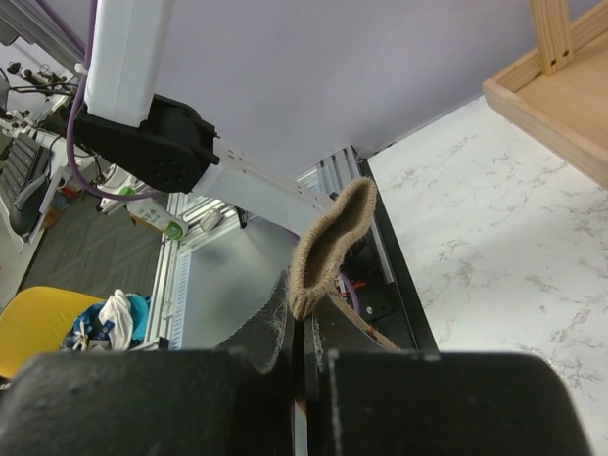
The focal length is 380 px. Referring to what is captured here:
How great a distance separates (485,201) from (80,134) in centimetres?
54.8

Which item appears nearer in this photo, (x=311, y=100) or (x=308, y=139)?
(x=311, y=100)

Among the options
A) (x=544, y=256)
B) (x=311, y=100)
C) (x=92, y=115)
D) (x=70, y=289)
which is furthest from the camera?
(x=70, y=289)

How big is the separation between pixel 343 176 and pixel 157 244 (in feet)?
7.291

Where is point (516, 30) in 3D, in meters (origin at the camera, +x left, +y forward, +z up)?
(-0.386, 0.685, 0.359)

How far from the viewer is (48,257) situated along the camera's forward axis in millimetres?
3820

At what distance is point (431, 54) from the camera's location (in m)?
0.707

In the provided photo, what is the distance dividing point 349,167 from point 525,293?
0.429 metres

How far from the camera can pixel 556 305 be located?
1.520ft

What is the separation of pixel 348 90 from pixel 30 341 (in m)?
1.548

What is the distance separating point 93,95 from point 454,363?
388mm

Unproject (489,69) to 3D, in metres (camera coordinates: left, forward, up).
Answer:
(-0.361, 0.738, 0.309)

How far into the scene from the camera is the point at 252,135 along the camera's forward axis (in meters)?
0.809

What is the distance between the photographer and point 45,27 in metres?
0.588

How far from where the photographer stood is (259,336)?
8.6 centimetres

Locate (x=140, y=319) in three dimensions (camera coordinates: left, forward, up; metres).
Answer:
(0.645, 1.507, -0.361)

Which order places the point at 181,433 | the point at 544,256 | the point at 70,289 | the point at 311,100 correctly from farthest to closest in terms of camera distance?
the point at 70,289 → the point at 311,100 → the point at 544,256 → the point at 181,433

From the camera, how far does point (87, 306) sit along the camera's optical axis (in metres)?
1.632

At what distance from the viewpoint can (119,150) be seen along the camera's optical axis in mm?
365

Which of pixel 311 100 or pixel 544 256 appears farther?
pixel 311 100

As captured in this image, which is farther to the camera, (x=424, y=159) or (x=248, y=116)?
(x=248, y=116)

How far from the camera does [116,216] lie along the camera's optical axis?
338.2cm

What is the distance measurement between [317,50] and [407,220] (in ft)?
1.127
